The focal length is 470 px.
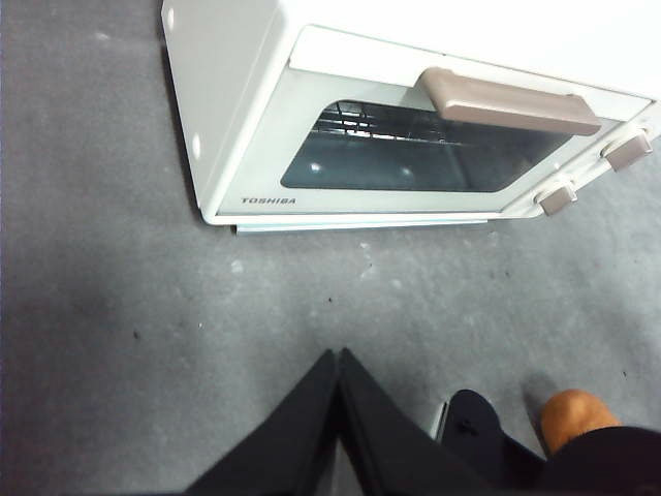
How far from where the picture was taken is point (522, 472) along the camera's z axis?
0.26 m

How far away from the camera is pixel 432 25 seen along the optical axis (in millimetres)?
229

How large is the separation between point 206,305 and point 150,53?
248 mm

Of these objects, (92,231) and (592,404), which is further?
(592,404)

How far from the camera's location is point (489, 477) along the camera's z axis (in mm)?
243

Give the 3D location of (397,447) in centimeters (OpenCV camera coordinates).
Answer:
(0.9, 3.1, 7.4)

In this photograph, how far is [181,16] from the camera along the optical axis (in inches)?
13.78

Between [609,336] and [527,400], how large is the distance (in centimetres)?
16.9

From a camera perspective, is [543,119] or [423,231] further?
[423,231]

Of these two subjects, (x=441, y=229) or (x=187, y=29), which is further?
(x=441, y=229)

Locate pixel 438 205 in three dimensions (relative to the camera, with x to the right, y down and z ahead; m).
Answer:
(0.091, -0.040, 0.426)

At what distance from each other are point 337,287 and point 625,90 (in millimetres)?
252

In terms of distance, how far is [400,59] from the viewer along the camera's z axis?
0.23 meters

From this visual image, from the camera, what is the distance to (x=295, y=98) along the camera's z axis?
0.800 ft

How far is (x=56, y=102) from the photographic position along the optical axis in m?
0.36

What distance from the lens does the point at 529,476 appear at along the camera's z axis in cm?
25.5

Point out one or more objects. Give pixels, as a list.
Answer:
- oven [414, 134]

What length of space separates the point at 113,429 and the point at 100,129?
22.4cm
